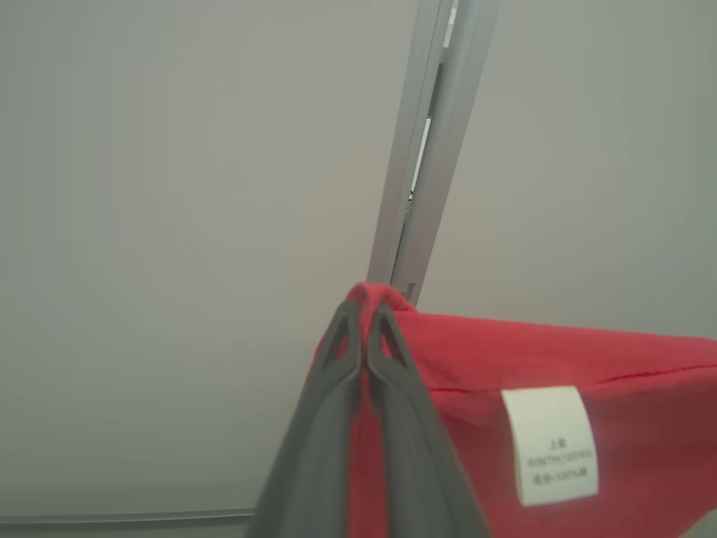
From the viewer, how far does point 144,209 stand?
0.35 m

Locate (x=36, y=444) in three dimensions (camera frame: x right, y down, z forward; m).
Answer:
(-0.401, 0.218, 0.441)

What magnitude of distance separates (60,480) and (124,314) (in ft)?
0.95

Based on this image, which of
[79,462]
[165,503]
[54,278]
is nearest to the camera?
[54,278]

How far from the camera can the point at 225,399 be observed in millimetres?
465

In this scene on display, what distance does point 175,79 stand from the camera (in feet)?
1.03

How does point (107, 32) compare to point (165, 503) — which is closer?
point (107, 32)

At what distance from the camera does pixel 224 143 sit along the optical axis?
342mm

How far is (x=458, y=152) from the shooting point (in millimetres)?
395

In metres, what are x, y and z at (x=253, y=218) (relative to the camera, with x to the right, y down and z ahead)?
(-0.106, -0.050, 0.376)

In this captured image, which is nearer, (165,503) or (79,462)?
(79,462)

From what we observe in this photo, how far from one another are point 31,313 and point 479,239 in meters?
0.49

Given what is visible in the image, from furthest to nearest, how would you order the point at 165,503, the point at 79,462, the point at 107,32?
the point at 165,503, the point at 79,462, the point at 107,32

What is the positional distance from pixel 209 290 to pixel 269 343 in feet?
0.31

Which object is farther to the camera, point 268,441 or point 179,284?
point 268,441

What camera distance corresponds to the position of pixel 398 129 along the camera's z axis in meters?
0.37

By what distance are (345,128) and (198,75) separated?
0.13 metres

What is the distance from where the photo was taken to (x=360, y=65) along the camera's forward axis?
338 mm

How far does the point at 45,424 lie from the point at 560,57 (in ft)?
2.33

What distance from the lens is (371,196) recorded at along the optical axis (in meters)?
0.40

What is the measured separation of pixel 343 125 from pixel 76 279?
306 mm

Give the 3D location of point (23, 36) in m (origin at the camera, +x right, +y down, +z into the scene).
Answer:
(-0.258, -0.180, 0.282)

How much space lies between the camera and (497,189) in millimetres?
420
